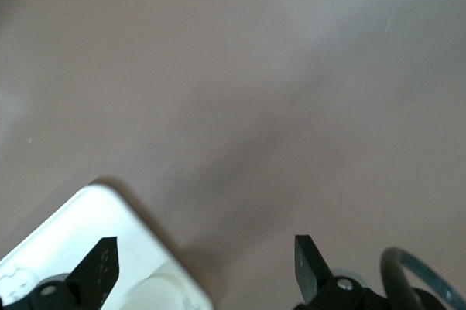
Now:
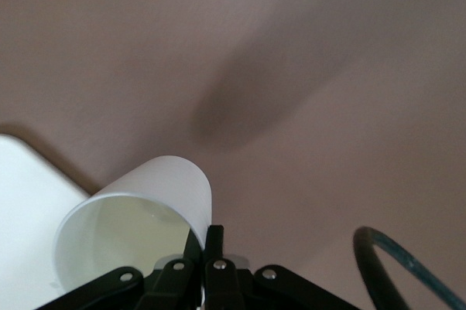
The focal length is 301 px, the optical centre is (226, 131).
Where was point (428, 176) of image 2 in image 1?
out of view
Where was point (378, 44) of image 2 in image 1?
[429, 142]
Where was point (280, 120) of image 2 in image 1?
[331, 200]
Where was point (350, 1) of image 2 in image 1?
[402, 104]
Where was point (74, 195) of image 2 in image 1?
[148, 241]
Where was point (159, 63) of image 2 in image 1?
[230, 142]
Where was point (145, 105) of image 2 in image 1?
[214, 175]
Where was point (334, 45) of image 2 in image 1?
[385, 140]
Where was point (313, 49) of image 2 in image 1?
[366, 142]
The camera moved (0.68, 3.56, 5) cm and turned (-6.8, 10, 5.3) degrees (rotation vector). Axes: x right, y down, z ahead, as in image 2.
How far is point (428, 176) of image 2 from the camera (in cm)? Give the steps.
Match in image 1: out of view, so can't triangulate
Depth: about 29.7 cm
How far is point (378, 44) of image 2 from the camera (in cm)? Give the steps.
Match in image 1: (429, 142)
Lens distortion: small
With the camera's turn undone = (429, 142) rotated by (6.8, -10, -5.3) degrees = (360, 92)
Disparity in y = 92 - 44 = 48 px
Pixels from centre = 92 - 131 = -39 px
Depth = (focal length * move down - pixels from centre * move ahead) / disparity = (301 * 3.56 - (-39) * 5) / 48 = (1071.56 - (-195)) / 48 = 1266.56 / 48 = 26.4 cm
